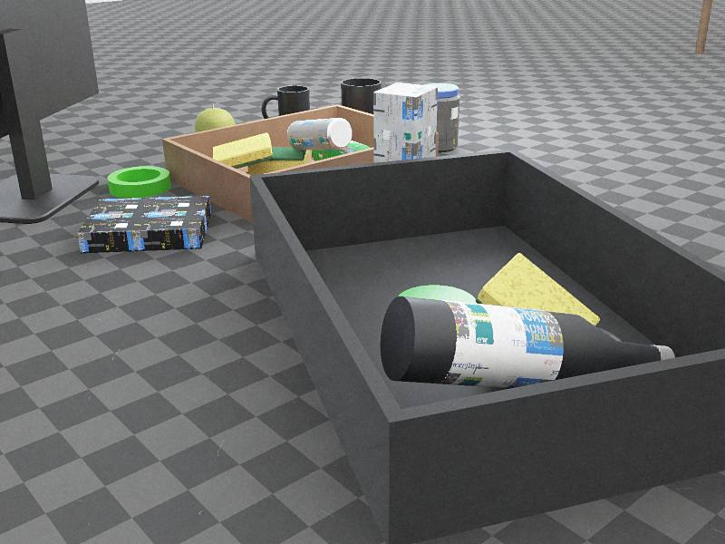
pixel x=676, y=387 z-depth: 646 millimeters
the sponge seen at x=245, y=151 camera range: 1389 millimeters
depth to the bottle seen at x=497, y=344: 706 millimeters
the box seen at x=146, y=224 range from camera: 1172 millimeters
